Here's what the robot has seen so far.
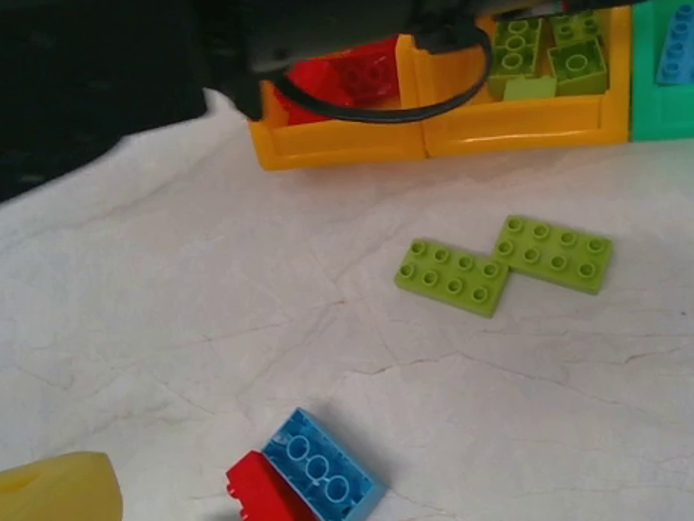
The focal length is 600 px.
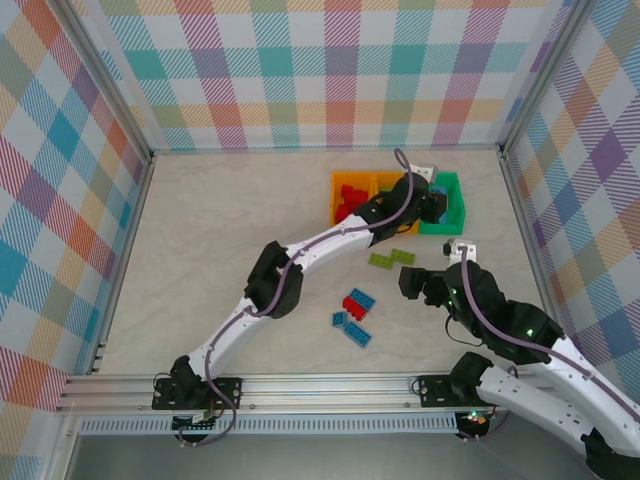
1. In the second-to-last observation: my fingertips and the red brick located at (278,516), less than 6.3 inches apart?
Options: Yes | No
No
